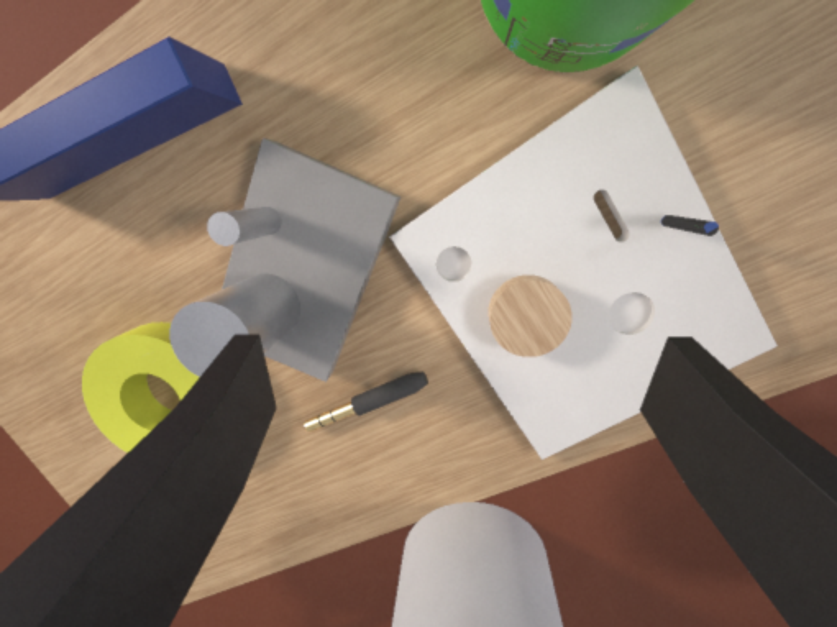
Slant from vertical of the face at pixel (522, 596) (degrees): 0
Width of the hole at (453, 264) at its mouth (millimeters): 16
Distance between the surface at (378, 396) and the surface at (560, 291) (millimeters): 98
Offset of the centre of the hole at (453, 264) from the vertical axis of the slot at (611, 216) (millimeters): 67
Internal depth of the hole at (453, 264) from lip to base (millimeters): 5
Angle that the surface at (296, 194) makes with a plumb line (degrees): 90
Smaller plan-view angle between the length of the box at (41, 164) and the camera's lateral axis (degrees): 21
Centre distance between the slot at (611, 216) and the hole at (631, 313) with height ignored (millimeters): 43
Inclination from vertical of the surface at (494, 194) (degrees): 90
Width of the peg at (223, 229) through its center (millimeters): 12
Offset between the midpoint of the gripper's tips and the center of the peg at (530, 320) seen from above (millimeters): 31
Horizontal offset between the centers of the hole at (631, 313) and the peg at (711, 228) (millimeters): 40
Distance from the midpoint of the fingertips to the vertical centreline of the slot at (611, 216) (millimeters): 67
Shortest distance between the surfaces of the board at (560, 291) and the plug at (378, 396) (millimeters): 25
